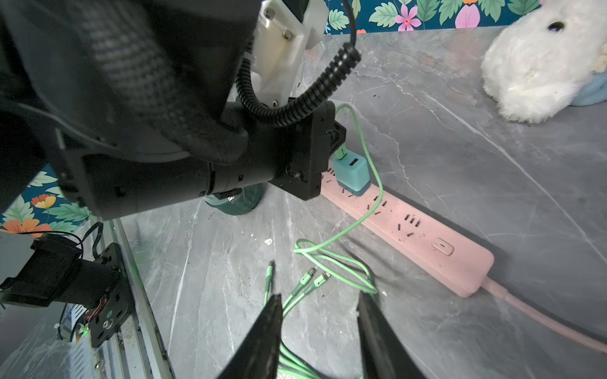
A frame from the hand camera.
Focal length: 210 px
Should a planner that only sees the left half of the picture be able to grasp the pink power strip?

No

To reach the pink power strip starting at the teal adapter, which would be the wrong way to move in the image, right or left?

Left

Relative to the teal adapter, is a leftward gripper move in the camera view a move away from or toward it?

Away from

